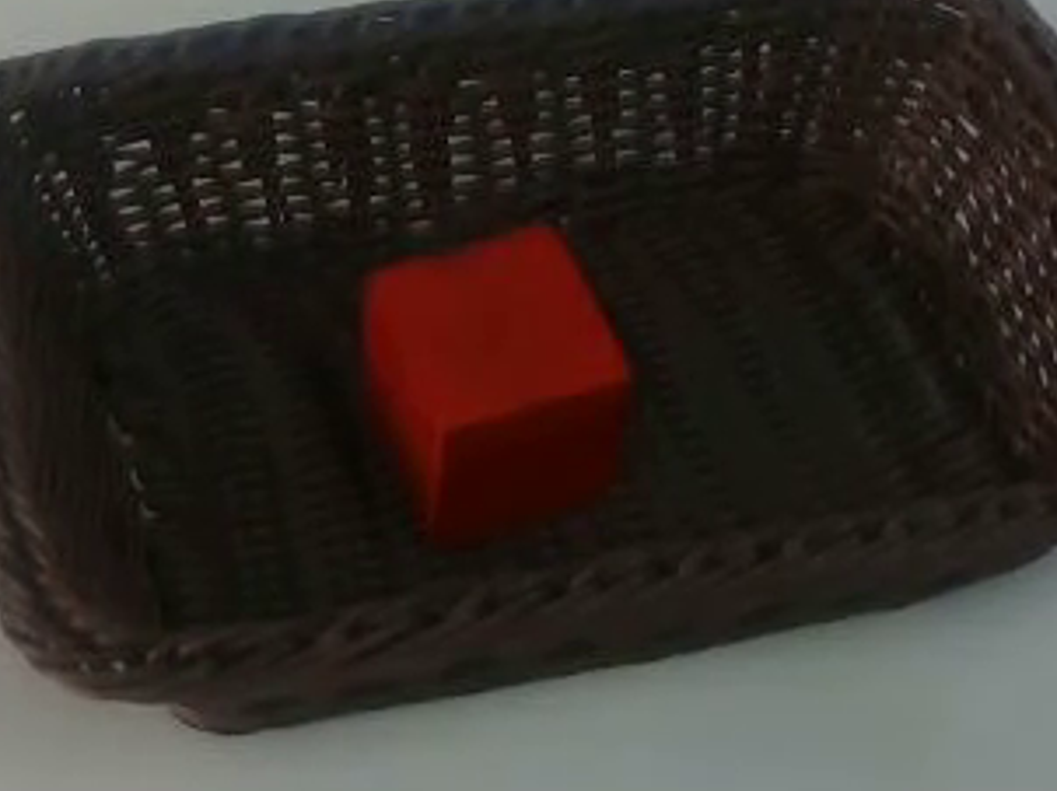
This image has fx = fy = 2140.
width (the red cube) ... 0.061 m
